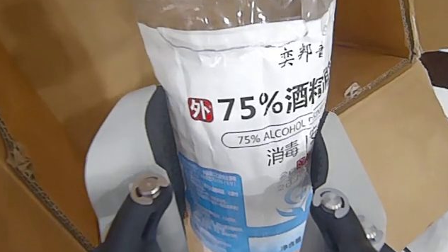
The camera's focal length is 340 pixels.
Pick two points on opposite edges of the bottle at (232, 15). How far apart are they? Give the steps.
Physical span ≈ 5.7 cm
Edges: (135, 15), (334, 15)
Span in the image = 334 − 135 = 199 px
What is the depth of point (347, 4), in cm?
32.2
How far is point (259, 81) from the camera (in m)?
0.10
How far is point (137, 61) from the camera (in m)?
0.34
